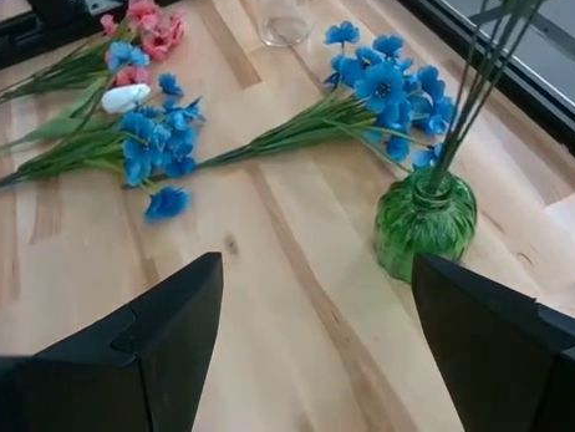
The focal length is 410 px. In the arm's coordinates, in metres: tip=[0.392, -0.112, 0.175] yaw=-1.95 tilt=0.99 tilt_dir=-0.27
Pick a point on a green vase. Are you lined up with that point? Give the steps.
Green vase: at (427, 224)
Where the gripper would land, going straight down: (350, 396)
Offset right in the picture ~ 0.056 m
Offset up in the picture ~ 0.084 m
Picture right, in the arm's axes = (cos(yaw), sin(yaw)) = (cos(-1.95), sin(-1.95)) = (-0.370, -0.929)
Picture up, in the arm's axes = (-sin(yaw), cos(yaw)) = (0.929, -0.370)
Move = offset right * picture right + offset up * picture up = 0.056 * (-0.370, -0.929) + 0.084 * (0.929, -0.370) = (0.057, -0.083) m
Target = tip + move = (0.392, -0.112) + (0.057, -0.083) = (0.449, -0.195) m
Length of the move = sqrt(0.057**2 + (-0.083)**2) = 0.101 m
Lined up (within 0.02 m)? 0.101 >= 0.02, so no
